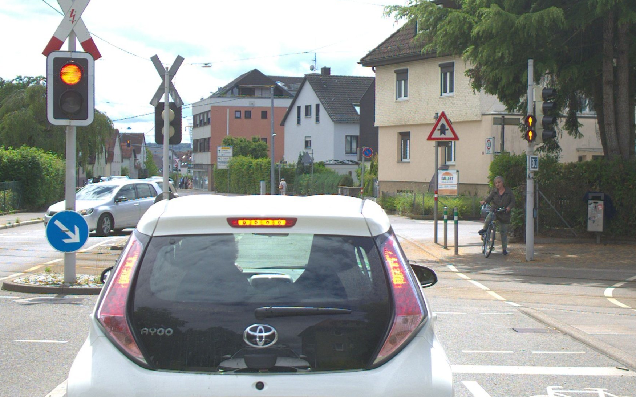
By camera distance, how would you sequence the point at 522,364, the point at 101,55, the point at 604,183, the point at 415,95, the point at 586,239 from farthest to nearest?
the point at 415,95 → the point at 604,183 → the point at 586,239 → the point at 101,55 → the point at 522,364

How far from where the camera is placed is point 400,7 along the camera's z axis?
1102 inches

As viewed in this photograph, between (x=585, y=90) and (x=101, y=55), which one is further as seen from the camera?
(x=585, y=90)

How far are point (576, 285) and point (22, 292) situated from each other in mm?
9360

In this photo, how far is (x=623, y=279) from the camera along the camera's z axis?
878 inches

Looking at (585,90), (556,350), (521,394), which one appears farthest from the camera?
(585,90)

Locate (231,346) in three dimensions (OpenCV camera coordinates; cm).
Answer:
(-35, 59, 501)

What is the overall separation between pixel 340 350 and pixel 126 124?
69.3m

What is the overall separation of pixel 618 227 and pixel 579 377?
709 inches

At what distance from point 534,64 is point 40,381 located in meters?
18.6

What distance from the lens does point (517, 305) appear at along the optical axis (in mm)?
17556

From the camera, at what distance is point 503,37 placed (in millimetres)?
27541

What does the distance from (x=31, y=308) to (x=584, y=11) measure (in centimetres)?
1529

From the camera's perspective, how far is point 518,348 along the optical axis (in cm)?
1233

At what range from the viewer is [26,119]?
71006 mm

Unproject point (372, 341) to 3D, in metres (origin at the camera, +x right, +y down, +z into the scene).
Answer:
(0.22, 0.57, 4.97)

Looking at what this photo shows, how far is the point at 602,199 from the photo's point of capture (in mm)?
27642

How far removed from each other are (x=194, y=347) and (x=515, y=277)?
59.3ft

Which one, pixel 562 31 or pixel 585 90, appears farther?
pixel 585 90

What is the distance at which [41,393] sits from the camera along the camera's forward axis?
9.00m

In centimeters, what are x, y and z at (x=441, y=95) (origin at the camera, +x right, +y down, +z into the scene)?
(533, -442, 5392)

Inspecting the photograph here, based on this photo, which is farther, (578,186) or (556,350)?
(578,186)

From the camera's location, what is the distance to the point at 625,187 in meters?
27.8
